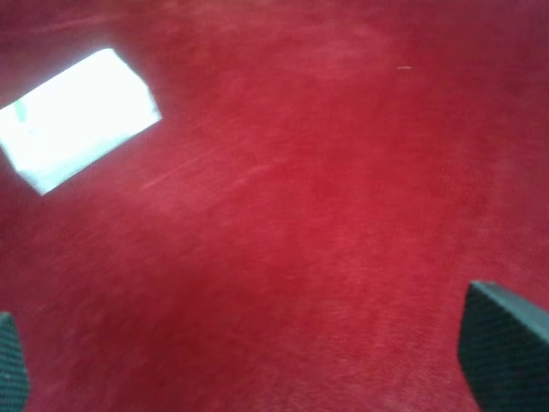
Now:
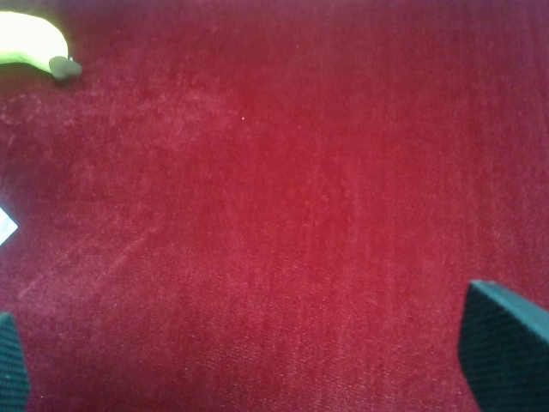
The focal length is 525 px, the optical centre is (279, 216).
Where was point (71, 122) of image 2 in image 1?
[233, 28]
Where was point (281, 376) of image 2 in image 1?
[365, 345]
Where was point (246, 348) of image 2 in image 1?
[338, 305]
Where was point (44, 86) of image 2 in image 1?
out of view
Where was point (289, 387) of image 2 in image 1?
[369, 358]
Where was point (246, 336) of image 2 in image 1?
[341, 293]
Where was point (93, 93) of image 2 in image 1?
[262, 2]
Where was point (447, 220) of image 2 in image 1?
out of view
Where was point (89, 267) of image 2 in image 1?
[212, 178]
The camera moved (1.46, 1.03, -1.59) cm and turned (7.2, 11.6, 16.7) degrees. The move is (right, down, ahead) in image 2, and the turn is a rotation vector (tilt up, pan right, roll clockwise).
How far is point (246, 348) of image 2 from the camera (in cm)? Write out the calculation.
Same point in image 1: (338, 305)
Lens distortion: small
Corrected for the turn = (338, 305) rotated by (-7.2, -11.6, -16.7) degrees = (266, 367)
Disparity in x = 266 - 246 = 20 px
Pixels from centre = 266 - 279 = -13 px
Depth = (focal length * move right - pixels from centre * move ahead) / disparity = (525 * 1.46 - (-13) * (-1.59)) / 20 = (766.5 - 20.67) / 20 = 745.83 / 20 = 37.3 cm
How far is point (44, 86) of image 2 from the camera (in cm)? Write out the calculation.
Same point in image 1: out of view, so can't triangulate
Depth ≈ 53.8 cm
